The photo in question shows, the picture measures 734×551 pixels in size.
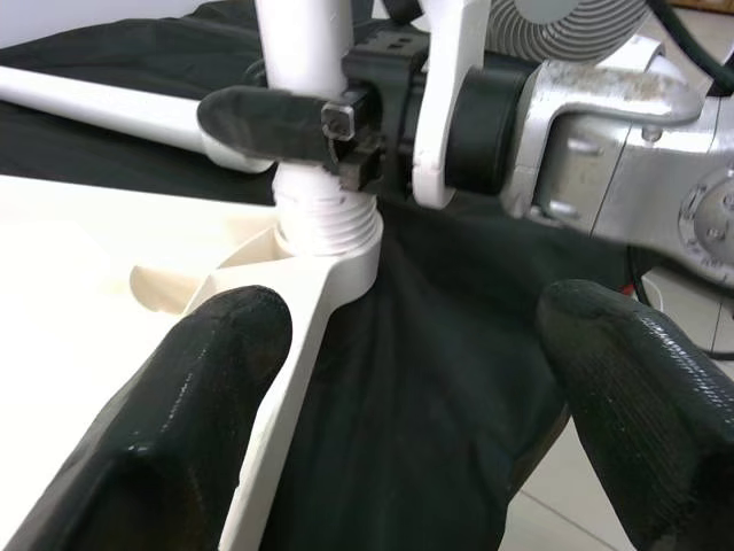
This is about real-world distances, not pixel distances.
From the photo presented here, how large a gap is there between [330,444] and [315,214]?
0.096 metres

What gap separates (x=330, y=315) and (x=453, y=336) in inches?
2.38

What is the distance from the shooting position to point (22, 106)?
0.400 meters

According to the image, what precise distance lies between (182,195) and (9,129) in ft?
0.635

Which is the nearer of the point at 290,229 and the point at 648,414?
the point at 648,414

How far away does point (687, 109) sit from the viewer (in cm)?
13.9

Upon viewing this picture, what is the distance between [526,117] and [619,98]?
2.8 centimetres

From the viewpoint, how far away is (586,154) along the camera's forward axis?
151 mm

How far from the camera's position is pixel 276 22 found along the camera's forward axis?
0.532 ft

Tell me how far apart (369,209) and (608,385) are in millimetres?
158

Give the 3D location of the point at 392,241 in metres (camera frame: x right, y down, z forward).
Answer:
(0.012, -0.019, 0.272)

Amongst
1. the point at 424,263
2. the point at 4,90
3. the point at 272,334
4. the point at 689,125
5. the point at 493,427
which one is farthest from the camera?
the point at 4,90

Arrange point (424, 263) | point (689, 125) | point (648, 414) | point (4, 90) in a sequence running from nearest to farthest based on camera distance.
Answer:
point (648, 414) → point (689, 125) → point (424, 263) → point (4, 90)

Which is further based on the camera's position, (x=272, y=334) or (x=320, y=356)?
(x=320, y=356)

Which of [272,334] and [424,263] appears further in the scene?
[424,263]

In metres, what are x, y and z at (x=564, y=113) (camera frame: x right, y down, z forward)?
(0.062, -0.052, 0.149)

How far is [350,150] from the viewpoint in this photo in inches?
6.82

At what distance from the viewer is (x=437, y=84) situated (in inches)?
5.93

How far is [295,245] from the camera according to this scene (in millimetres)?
220

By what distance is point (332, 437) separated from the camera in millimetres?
182

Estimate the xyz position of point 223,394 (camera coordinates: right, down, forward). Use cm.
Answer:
(-2.2, 1.8, 6.8)

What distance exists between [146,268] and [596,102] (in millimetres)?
206

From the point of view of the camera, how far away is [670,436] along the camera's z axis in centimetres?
6.1
